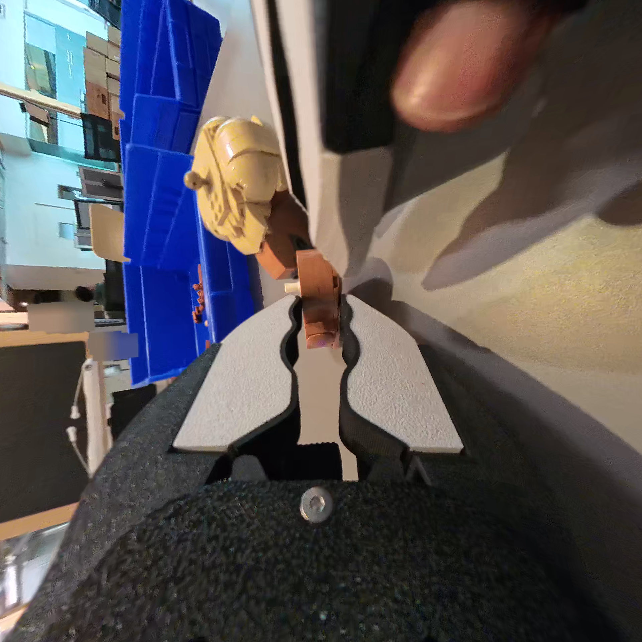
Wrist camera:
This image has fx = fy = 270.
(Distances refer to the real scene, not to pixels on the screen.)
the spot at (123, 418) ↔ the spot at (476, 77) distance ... 117 inches.
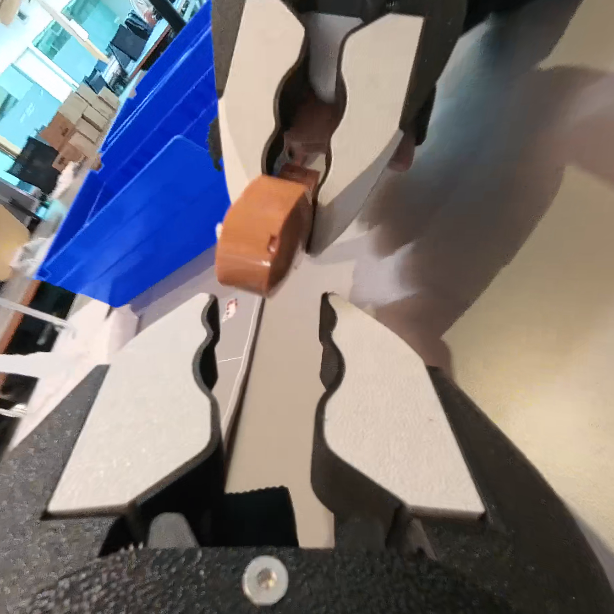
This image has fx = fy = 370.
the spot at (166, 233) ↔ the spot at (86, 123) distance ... 113 inches.
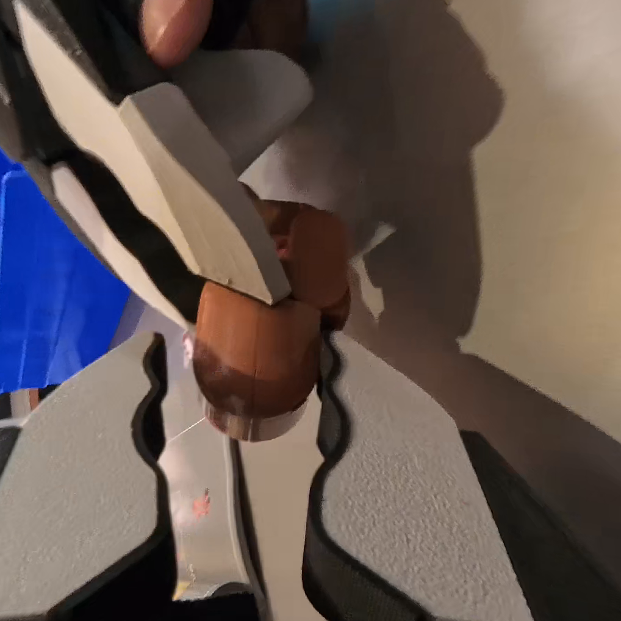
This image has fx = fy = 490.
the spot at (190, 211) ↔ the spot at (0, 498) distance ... 3 inches.
